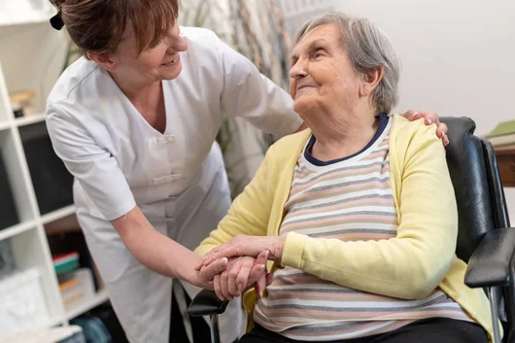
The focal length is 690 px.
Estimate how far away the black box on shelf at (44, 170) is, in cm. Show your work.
Opposite edges: (40, 134), (59, 208)
Actual size ≈ 33.8 cm
Apparent size = √((59 − 40)² + (208 − 134)²) = 76 px
Depth = focal length × actual size / apparent size = 690 × 33.8 / 76 = 306.9 cm
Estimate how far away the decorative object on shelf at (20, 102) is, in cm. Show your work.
Opposite edges: (22, 90), (22, 116)
Actual size ≈ 11.9 cm
Apparent size = 116 − 90 = 26 px
Depth = focal length × actual size / apparent size = 690 × 11.9 / 26 = 315.8 cm
